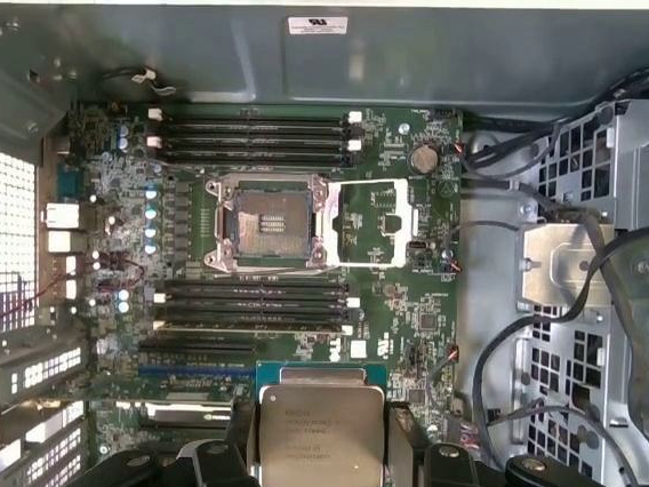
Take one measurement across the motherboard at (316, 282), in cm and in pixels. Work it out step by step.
True span ≈ 28.6 cm
Edges: (83, 282), (455, 282)
Span in pixels = 455 − 83 = 372 px
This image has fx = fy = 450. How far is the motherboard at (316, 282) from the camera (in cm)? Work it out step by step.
Distance = focal length × true span / span in pixels = 450 × 28.6 / 372 = 34.6 cm
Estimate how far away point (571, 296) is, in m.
0.266
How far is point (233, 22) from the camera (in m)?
0.231
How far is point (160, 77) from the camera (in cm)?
30.6
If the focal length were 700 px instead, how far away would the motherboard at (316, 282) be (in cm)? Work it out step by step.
Distance = focal length × true span / span in pixels = 700 × 28.6 / 372 = 53.8 cm
